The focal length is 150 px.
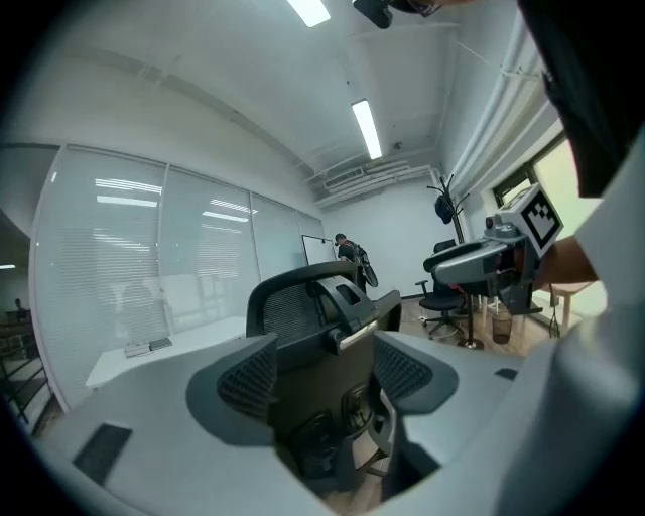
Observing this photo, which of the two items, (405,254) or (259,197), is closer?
(259,197)

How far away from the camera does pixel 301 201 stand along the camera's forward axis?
3167 mm

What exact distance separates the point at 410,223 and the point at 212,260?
3.663 meters

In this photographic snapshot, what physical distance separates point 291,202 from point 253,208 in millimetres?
1021

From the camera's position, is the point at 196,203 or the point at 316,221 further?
the point at 316,221

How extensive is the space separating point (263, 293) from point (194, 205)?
65.74 inches

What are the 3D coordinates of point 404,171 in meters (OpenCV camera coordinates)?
(1.729, -1.836, 2.721)

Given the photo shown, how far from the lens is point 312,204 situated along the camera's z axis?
3.607m

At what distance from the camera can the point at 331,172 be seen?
132.35 inches

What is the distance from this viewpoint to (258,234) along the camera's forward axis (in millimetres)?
1969

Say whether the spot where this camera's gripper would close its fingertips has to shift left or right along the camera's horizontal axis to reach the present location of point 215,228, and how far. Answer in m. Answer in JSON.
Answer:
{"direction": "left", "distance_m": 1.176}

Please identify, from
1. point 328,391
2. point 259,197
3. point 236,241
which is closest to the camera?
point 328,391

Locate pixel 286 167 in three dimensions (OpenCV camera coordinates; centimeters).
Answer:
(-75.4, -191.7, 287.3)

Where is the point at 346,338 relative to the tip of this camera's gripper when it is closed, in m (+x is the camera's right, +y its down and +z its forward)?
(0.028, 0.069, 0.106)

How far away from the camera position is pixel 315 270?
0.986 feet

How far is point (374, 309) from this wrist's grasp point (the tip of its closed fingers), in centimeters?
14.9

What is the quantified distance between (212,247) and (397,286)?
3527 mm

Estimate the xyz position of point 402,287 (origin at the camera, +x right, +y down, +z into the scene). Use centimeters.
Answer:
(183.6, 66.8, 322.1)

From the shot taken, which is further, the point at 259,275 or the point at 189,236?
the point at 259,275

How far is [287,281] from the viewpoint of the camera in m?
0.278

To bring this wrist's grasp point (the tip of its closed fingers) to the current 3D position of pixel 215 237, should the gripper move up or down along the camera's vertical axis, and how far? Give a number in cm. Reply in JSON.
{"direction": "up", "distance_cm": 28.3}

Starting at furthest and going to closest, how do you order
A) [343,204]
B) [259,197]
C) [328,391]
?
[343,204]
[259,197]
[328,391]

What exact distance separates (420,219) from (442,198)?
2.204 meters

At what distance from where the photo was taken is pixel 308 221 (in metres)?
3.277

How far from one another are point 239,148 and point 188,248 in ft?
5.594

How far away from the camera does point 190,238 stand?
1.186m

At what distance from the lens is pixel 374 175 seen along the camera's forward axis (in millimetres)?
2993
